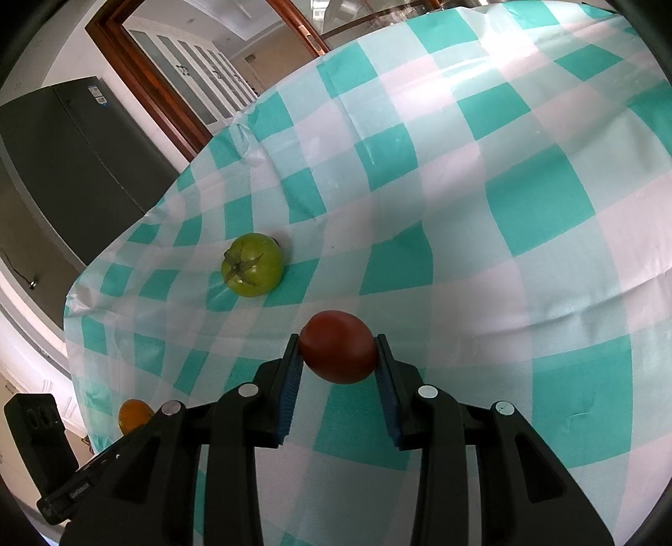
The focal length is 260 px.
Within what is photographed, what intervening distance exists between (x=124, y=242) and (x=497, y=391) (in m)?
0.536

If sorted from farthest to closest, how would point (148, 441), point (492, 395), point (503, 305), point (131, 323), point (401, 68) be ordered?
point (131, 323) > point (401, 68) > point (503, 305) > point (492, 395) > point (148, 441)

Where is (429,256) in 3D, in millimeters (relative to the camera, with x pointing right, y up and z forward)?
(65, 16, 171)

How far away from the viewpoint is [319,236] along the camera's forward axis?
0.891 feet

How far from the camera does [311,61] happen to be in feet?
0.710

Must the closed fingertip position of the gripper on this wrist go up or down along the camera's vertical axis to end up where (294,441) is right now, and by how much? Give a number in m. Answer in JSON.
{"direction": "down", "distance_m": 0.061}

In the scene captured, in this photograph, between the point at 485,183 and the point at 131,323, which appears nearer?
the point at 485,183

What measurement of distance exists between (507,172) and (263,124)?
0.269 m

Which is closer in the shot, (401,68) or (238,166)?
(401,68)

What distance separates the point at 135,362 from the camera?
11.12 inches

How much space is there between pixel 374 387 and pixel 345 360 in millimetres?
46

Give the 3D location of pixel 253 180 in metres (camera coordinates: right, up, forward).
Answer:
(-0.110, 0.133, 0.316)

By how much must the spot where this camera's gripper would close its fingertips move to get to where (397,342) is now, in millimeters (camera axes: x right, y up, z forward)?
(34, 0, 15)

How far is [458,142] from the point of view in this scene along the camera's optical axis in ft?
0.564

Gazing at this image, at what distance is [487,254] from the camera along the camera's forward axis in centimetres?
13.2

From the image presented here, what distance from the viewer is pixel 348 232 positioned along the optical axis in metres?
0.245

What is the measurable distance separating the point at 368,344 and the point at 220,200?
13.28 inches

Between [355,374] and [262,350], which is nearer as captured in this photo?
[355,374]

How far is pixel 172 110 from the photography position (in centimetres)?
87.6

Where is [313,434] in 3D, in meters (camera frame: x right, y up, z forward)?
(-0.013, -0.089, 0.130)

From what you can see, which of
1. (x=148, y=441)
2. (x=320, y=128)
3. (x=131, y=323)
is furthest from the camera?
(x=131, y=323)

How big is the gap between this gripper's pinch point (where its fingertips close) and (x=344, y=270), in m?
0.100

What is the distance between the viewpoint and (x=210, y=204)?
1.171 feet

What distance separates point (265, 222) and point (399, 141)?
7.48 inches

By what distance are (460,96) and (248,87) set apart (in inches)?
136.27

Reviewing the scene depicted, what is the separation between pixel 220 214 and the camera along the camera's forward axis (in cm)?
35.1

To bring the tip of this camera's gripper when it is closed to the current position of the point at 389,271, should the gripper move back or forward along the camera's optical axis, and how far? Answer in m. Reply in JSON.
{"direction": "forward", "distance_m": 0.057}
